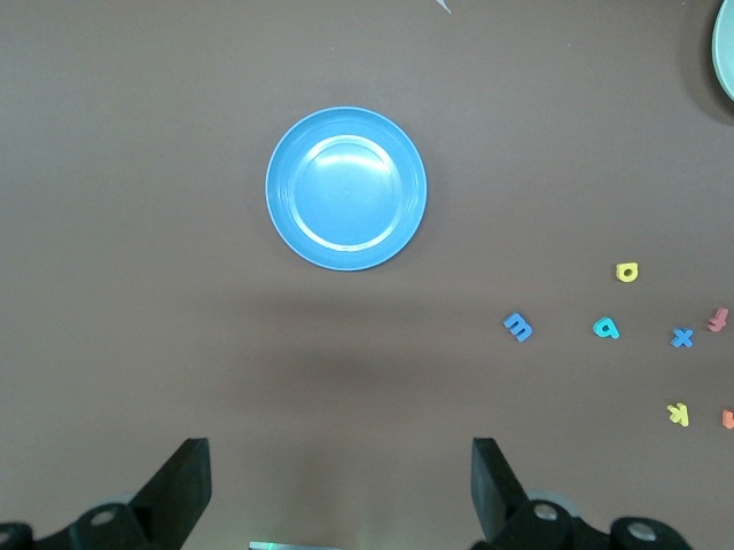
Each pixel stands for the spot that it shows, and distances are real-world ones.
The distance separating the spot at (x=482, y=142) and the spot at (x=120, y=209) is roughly 18.5 inches.
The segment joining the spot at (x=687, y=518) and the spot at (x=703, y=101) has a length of 22.8 inches.
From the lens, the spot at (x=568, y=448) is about 24.6 inches away.
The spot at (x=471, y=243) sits 22.7 inches from the camera.
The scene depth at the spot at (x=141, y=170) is 22.1 inches.
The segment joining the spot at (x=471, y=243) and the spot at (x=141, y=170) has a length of 17.0 inches.
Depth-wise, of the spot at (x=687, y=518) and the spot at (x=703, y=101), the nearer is the spot at (x=703, y=101).
